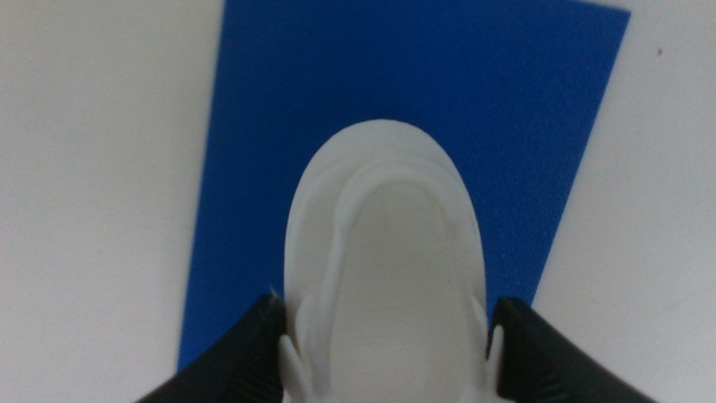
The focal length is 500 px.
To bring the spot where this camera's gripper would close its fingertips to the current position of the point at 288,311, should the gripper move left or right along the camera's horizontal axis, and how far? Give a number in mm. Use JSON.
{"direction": "left", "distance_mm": 24}

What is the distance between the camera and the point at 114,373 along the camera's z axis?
16.3 cm

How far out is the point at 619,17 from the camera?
0.406 ft

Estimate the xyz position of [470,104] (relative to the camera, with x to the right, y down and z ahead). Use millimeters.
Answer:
(31, -26, 133)

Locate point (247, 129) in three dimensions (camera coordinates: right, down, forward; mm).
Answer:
(-29, -21, 141)

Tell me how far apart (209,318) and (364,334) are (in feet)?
0.176

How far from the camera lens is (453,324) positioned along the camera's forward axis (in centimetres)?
13.2

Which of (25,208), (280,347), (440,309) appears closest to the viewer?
(280,347)

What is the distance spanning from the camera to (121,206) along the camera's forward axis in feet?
0.493

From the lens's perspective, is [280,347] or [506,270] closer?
[280,347]

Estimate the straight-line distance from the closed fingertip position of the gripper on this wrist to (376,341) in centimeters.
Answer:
1.1

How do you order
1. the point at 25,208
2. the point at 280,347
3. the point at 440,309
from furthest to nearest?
the point at 25,208 > the point at 440,309 > the point at 280,347

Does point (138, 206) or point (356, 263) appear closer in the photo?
point (356, 263)

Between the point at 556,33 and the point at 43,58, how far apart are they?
0.456ft

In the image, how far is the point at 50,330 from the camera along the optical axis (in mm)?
163

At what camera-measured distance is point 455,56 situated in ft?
0.428

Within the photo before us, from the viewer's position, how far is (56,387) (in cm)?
16.7

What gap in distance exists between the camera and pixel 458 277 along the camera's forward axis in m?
0.134

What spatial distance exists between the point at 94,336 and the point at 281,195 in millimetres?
78

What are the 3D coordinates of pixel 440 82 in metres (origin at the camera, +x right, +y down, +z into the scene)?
(0.023, -0.032, 0.132)

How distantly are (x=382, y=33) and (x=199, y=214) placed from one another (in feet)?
0.238

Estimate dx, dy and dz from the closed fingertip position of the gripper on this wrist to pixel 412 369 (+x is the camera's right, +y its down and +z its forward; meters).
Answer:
(0.009, 0.011, 0.013)

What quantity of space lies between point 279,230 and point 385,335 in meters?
0.043

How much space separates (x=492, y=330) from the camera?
11.5 cm

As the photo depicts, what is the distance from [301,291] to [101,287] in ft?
0.226

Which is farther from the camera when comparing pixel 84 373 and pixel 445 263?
pixel 84 373

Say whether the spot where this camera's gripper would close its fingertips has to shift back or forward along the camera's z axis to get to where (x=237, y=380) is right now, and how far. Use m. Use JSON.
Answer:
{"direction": "back", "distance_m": 0.039}
